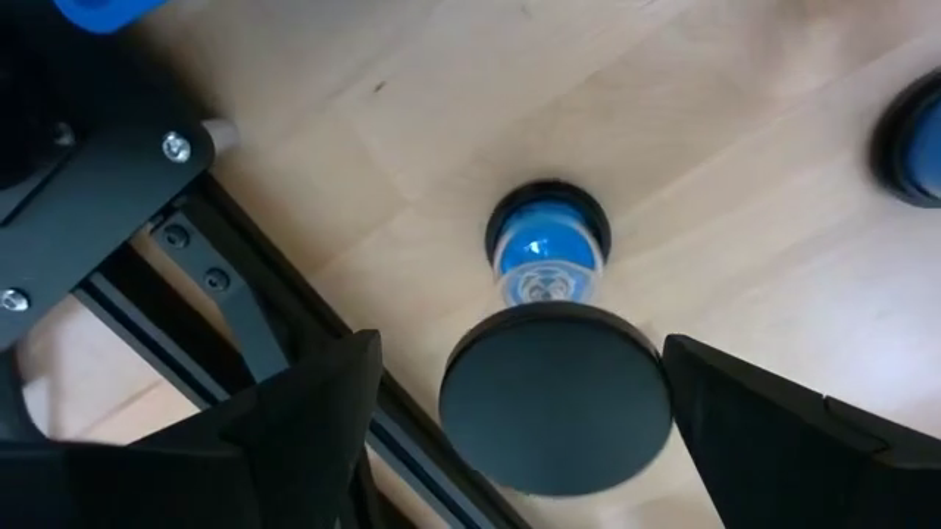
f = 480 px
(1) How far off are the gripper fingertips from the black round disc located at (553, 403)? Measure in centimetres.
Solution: My estimate: 2.1 cm.
